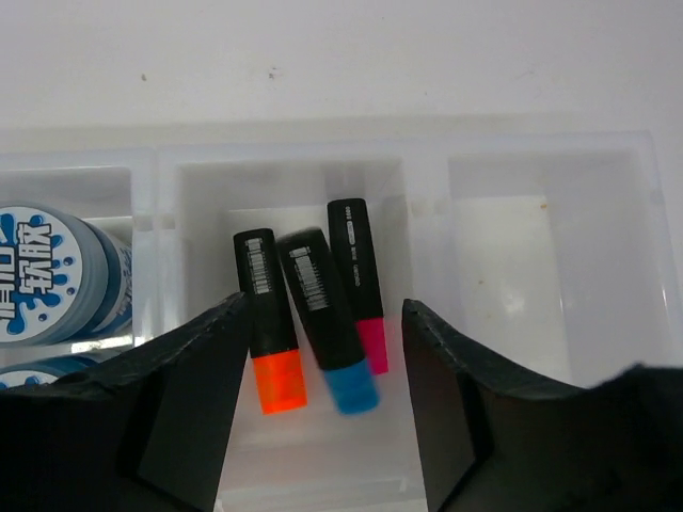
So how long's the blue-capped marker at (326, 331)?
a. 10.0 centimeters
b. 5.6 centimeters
a. 10.0 centimeters
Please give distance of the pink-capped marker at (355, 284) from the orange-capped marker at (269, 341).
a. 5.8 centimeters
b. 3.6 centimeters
a. 5.8 centimeters
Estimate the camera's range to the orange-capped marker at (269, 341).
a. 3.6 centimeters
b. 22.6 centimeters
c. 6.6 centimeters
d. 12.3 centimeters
b. 22.6 centimeters
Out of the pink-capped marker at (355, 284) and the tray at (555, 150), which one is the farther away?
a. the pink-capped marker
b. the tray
a. the pink-capped marker
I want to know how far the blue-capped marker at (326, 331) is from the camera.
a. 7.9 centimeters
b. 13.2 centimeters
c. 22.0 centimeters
c. 22.0 centimeters
